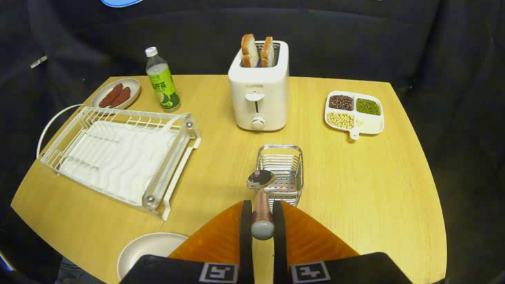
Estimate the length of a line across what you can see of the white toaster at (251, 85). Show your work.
True size ≈ 11.3 cm
Opposite edges: (230, 85), (287, 85)
Size in the image = 287 - 230 = 57 px
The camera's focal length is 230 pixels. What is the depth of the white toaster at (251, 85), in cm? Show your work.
Depth = focal length × true size / size in the image = 230 × 11.3 / 57 = 45.6 cm
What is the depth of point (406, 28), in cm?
63.3
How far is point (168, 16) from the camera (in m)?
0.626
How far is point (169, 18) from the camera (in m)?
0.635
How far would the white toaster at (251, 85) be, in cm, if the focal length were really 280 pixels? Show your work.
Depth = focal length × true size / size in the image = 280 × 11.3 / 57 = 55.5 cm
